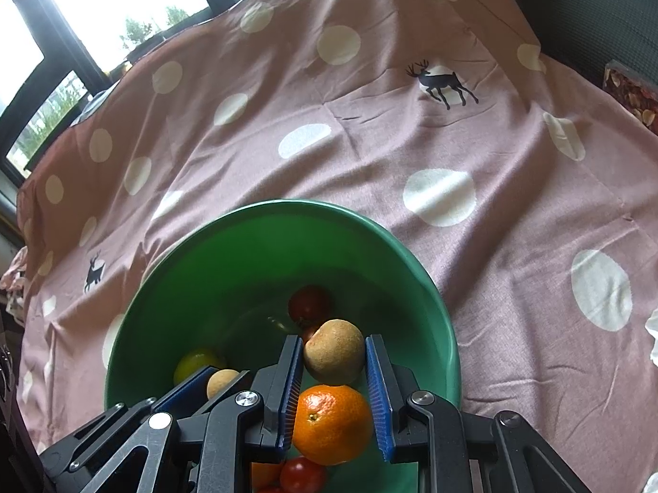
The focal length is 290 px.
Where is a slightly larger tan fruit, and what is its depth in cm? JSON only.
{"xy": [335, 359], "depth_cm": 10.8}
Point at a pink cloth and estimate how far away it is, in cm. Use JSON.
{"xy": [479, 142], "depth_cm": 25.8}
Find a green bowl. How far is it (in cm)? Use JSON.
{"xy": [289, 205], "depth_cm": 16.0}
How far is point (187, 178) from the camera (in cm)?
35.6
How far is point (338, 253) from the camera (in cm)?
17.8
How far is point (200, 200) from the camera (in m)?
0.320
